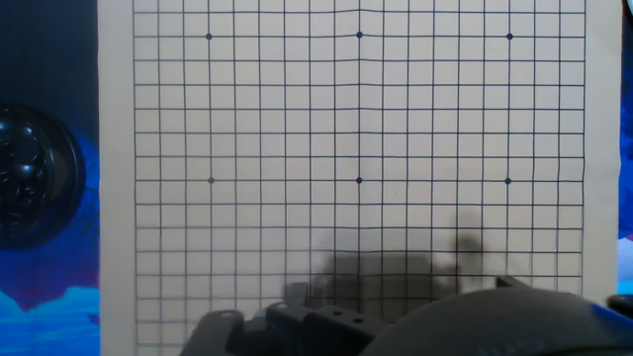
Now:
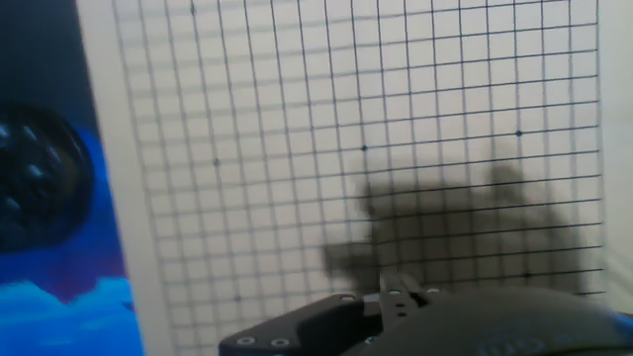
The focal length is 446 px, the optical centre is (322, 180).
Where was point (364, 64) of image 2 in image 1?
[364, 104]
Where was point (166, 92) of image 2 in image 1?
[172, 107]
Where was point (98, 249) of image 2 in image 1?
[74, 256]
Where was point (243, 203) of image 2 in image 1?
[233, 222]
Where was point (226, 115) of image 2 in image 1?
[227, 137]
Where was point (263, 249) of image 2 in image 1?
[245, 271]
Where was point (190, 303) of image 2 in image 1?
[160, 320]
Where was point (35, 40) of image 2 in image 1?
[49, 41]
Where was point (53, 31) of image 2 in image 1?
[69, 35]
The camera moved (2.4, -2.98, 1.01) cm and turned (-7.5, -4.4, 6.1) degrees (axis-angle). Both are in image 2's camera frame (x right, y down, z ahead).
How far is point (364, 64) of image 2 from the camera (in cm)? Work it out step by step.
Same point in image 1: (364, 104)
Lens distortion: small
Without the rotation = (364, 104) rotated by (7.5, 4.4, -6.1) degrees = (389, 35)
Disparity in y = 35 - 64 = -29 px
Pixels from centre = 35 - 180 = -145 px
Depth = (focal length * move down - pixels from centre * move ahead) / disparity = (446 * (-2.98) - (-145) * 1.01) / (-29) = (-1329.08 - (-146.45)) / (-29) = -1182.63 / (-29) = 40.8 cm
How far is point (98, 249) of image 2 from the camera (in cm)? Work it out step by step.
Same point in image 1: (74, 256)
Lens distortion: small
Without the rotation = (74, 256) rotated by (7.5, 4.4, -6.1) degrees = (127, 218)
Disparity in y = 218 - 249 = -31 px
Pixels from centre = 218 - 180 = 38 px
Depth = (focal length * move down - pixels from centre * move ahead) / disparity = (446 * (-2.98) - 38 * 1.01) / (-31) = (-1329.08 - 38.38) / (-31) = -1367.46 / (-31) = 44.1 cm
